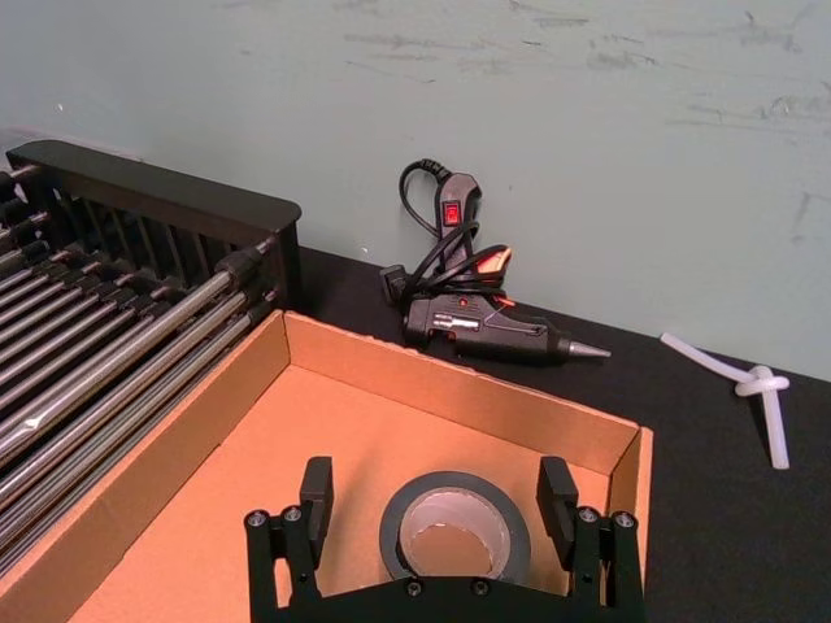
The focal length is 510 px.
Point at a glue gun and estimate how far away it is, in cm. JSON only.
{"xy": [481, 318], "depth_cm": 30.7}
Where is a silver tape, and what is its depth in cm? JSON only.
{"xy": [455, 526], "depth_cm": 23.0}
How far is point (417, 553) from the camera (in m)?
0.220
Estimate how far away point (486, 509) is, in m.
0.212
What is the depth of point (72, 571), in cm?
19.0
